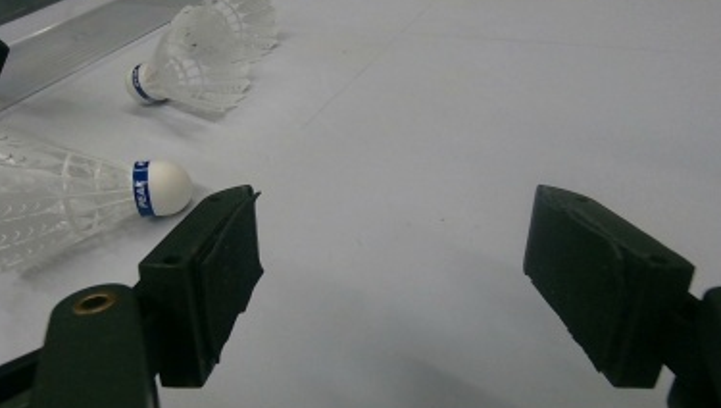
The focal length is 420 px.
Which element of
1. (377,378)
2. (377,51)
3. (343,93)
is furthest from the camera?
(377,51)

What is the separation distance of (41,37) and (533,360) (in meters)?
0.535

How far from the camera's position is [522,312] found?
0.454ft

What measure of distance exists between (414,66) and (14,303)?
0.244 m

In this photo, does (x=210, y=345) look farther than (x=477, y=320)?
No

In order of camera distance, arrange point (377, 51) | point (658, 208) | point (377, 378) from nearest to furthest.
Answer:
point (377, 378) < point (658, 208) < point (377, 51)

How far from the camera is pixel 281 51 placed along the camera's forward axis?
321 millimetres

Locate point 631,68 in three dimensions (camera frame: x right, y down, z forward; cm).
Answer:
(15.8, -7.9, 24.1)

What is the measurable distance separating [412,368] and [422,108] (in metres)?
0.151

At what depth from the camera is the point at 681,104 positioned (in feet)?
0.691

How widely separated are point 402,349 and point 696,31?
0.942 ft

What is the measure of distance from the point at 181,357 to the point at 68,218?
0.137 metres

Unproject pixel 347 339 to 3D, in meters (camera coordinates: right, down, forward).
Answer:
(-0.004, 0.045, 0.139)

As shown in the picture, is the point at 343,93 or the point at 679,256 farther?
the point at 343,93

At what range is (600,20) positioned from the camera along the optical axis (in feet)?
0.965

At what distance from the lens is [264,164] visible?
8.53 inches

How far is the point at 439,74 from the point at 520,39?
7.1 cm

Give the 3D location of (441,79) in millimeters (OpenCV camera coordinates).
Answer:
(50, -77, 258)

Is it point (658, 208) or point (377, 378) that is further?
point (658, 208)

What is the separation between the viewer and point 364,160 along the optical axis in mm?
208

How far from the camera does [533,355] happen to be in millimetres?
128

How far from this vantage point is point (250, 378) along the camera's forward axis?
133 millimetres

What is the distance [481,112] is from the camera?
0.226 metres
